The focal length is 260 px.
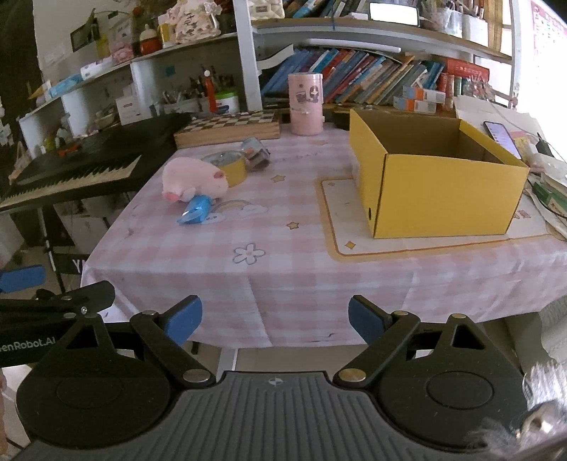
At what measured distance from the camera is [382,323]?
94 millimetres

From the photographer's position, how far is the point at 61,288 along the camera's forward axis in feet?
3.435

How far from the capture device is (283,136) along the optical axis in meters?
0.663

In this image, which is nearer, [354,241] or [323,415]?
[323,415]

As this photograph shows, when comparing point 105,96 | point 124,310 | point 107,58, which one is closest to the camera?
point 124,310

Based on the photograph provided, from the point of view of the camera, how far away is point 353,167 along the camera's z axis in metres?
0.443

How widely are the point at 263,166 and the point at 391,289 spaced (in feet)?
1.083

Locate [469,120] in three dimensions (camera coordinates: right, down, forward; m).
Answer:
(0.563, -0.331, 0.554)

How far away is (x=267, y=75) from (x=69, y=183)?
28.36 inches

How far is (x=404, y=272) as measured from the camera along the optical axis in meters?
0.292

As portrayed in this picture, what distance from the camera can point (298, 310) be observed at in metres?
0.346

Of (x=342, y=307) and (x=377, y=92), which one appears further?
(x=377, y=92)

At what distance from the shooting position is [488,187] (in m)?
0.257

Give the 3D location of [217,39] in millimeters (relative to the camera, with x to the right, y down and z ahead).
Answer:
(-184, -639, 681)

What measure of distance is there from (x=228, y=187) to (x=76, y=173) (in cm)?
61.3

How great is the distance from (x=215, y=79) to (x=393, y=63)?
25.13 inches

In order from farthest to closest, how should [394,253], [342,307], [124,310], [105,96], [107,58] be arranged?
1. [105,96]
2. [107,58]
3. [124,310]
4. [342,307]
5. [394,253]

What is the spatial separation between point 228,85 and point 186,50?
265 millimetres

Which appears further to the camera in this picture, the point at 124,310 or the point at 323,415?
the point at 124,310

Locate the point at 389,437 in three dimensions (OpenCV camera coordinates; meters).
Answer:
(0.022, 0.038, 0.036)

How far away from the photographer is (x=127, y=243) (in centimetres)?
37.8

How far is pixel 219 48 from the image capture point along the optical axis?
0.846 m

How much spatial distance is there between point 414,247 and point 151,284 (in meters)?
0.359
